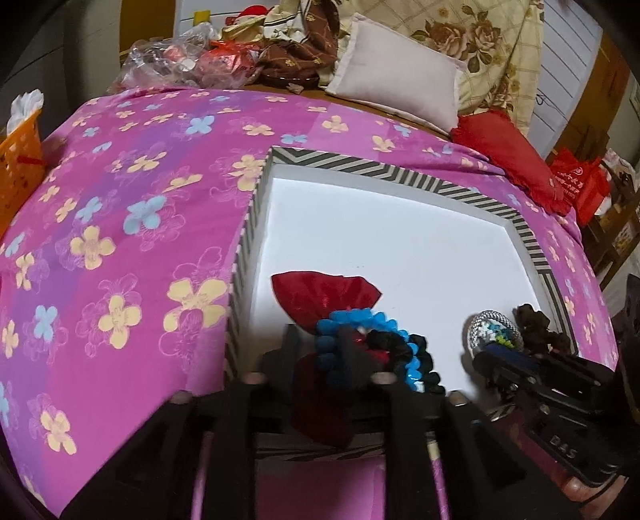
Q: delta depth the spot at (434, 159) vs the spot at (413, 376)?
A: Approximately 6.8 inches
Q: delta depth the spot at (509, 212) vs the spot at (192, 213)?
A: Approximately 2.8 inches
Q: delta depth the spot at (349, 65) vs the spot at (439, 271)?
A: Approximately 12.6 inches
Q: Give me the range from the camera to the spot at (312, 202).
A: Approximately 8.5 inches
